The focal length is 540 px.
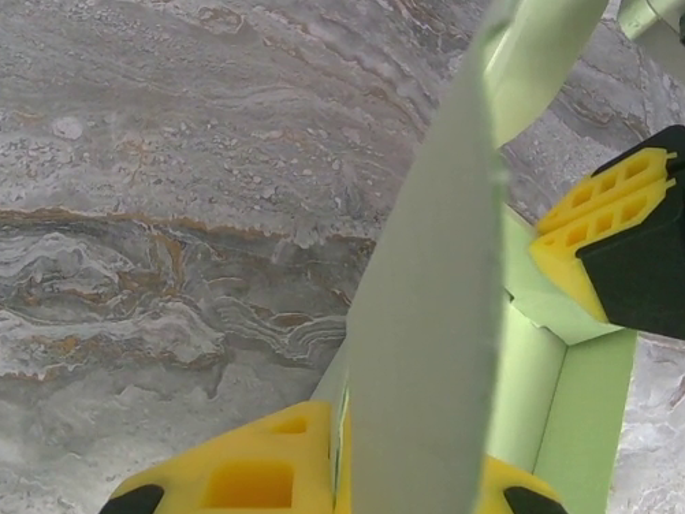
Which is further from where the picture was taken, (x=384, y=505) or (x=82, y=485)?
(x=82, y=485)

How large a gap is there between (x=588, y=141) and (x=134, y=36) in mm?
272

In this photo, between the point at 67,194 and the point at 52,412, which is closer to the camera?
the point at 52,412

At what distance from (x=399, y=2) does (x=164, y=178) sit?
0.19 metres

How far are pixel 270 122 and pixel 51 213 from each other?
101 millimetres

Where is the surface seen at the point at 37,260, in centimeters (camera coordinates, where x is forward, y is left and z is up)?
(18.3, 10.6, -0.1)

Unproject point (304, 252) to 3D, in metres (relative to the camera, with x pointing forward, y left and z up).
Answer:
(0.228, 0.016, 0.002)

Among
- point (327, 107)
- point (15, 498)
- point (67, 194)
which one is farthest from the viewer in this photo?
point (327, 107)

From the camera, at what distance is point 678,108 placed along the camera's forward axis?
400mm

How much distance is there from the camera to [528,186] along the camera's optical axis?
0.30m

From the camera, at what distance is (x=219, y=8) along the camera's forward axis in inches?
9.95

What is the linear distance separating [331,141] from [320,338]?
0.10 meters

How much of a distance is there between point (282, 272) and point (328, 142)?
71 mm

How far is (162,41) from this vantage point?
23.3 centimetres

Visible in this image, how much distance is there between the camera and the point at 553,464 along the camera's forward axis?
0.755 ft

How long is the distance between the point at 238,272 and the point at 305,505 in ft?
0.52

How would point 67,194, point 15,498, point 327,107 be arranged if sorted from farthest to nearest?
point 327,107 > point 67,194 > point 15,498

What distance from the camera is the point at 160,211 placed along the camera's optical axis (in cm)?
20.7

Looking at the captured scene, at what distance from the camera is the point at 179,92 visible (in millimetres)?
229

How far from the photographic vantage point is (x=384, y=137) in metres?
0.27

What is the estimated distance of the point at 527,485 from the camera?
65 mm

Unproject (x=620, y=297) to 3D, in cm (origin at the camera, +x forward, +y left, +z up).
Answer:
(19.9, -10.1, -1.5)

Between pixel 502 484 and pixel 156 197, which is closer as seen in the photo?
pixel 502 484
